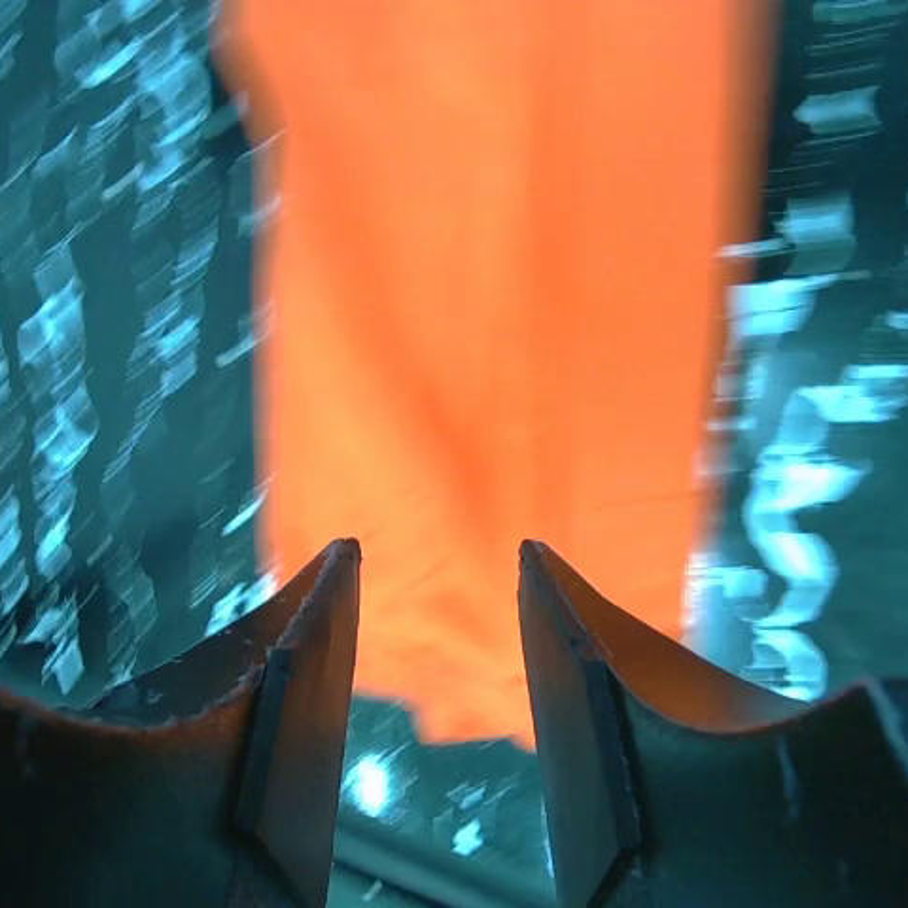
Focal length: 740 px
Query: Is the gripper going to be short of the orange cloth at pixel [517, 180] even after moving 40cm in the direction it points? Yes or no?
Result: No
Query: left or right to line up w/ the orange cloth?
Result: right
